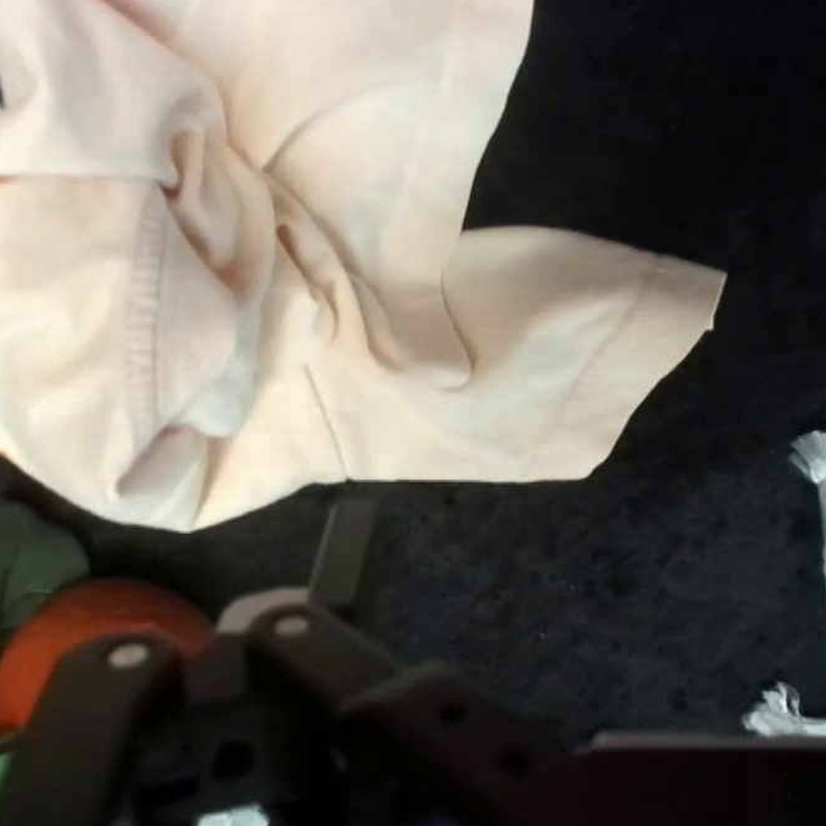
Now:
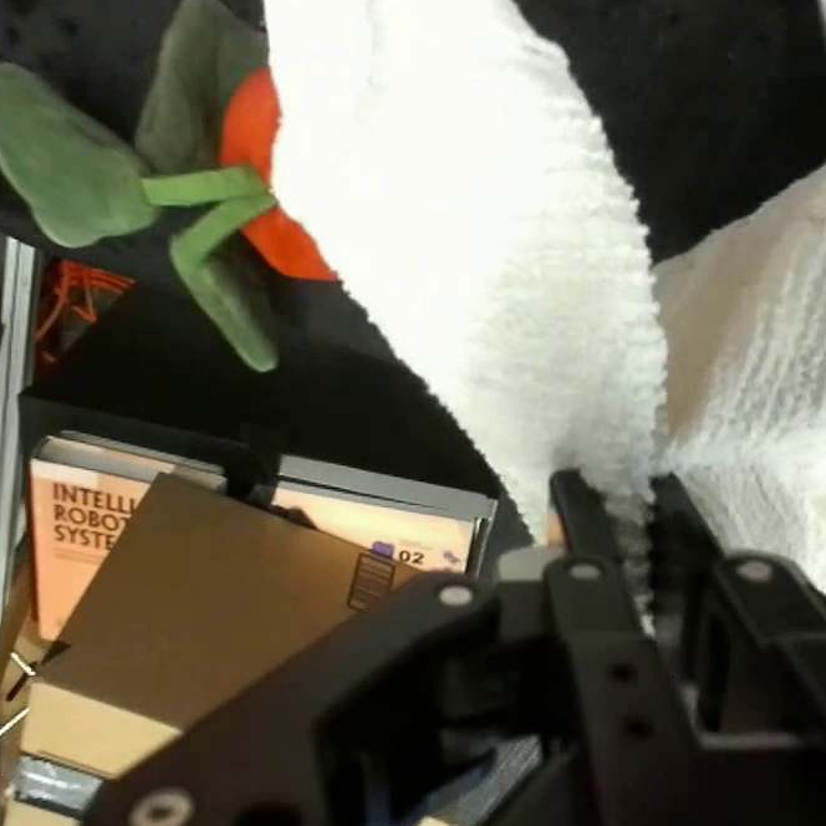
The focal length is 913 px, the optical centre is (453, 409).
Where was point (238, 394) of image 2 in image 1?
hidden
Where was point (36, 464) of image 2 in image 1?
out of view
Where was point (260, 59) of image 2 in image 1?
[51, 569]
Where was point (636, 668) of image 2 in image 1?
on the gripper
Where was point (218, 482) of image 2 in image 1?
out of view
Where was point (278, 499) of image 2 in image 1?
hidden
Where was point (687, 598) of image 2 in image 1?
on the gripper
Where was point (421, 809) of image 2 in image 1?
on the gripper
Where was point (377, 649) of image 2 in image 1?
on the gripper
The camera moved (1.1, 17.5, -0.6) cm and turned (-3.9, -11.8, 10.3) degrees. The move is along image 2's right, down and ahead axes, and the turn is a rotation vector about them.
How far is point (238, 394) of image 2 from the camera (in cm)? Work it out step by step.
In image 1: hidden, so can't triangulate
Depth: about 95.6 cm
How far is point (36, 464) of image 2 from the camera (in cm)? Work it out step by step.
In image 1: out of view, so can't triangulate
Depth: about 88.6 cm
